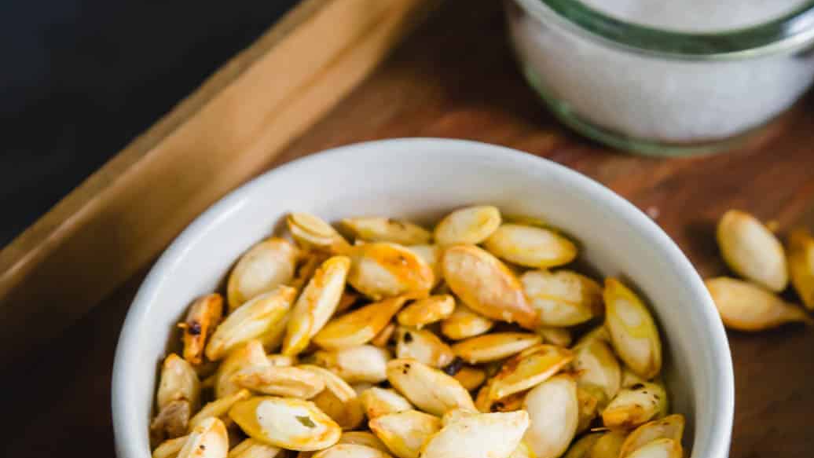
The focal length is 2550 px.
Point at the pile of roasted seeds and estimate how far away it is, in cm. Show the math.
Location: (416, 419)
Opposite edges: (155, 412), (682, 423)
Size in the image = √((682 − 155)² + (423 − 412)²) = 527 px
Actual size ≈ 9.8 cm
Distance = focal length × actual size / size in the image = 2550 × 9.8 / 527 = 47.4 cm
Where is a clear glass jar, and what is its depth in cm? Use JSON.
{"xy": [669, 60], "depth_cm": 52.3}
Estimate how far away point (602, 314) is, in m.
0.498
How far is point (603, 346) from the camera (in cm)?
48.9
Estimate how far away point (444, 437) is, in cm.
46.4
